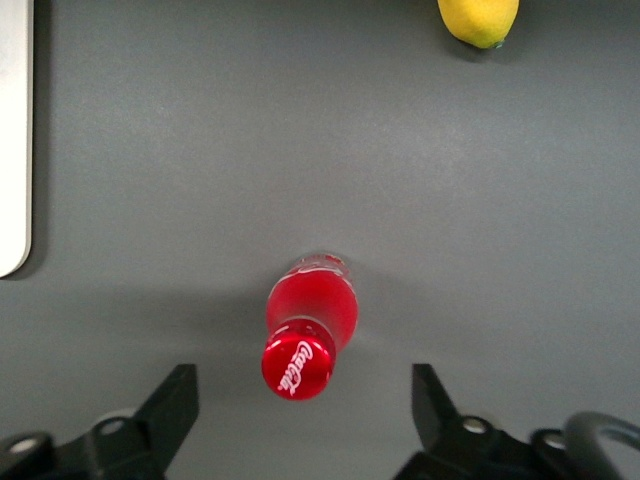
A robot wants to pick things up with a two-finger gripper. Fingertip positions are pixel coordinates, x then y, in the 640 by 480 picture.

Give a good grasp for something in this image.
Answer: [[250, 327], [358, 351]]

